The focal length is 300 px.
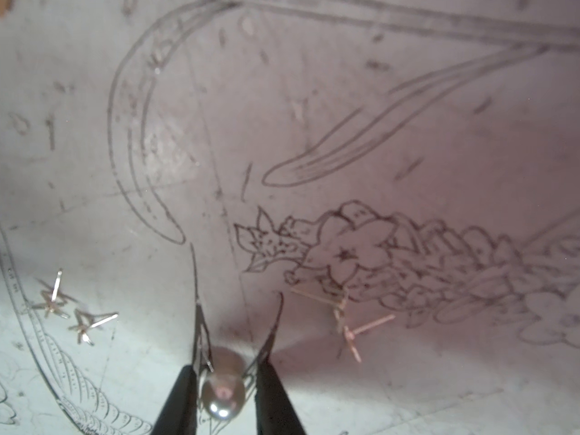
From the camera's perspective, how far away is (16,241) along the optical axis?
0.232 ft

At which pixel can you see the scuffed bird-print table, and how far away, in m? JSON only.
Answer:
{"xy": [409, 131], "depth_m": 0.061}

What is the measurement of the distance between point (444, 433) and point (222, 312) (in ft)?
0.263

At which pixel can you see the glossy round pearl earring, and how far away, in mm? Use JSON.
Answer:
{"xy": [222, 397], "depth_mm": 94}

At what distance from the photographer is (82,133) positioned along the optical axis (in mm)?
57

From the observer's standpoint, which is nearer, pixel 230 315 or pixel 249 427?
pixel 230 315

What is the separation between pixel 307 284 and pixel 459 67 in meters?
0.050

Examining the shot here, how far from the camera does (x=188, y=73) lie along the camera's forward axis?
0.053m

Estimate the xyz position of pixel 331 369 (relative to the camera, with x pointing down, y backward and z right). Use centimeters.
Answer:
(4.2, -9.5, 1.1)

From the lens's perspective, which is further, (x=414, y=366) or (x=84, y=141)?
(x=414, y=366)

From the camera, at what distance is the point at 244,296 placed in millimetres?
81

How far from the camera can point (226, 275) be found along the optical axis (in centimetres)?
7.7

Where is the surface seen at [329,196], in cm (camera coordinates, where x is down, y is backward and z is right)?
(-0.4, -6.7, 0.8)

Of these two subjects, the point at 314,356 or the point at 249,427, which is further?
the point at 249,427

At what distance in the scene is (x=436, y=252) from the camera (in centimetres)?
7.5

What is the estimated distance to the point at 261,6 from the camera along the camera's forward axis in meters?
0.049

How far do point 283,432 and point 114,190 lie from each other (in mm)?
64

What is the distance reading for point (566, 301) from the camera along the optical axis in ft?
0.268
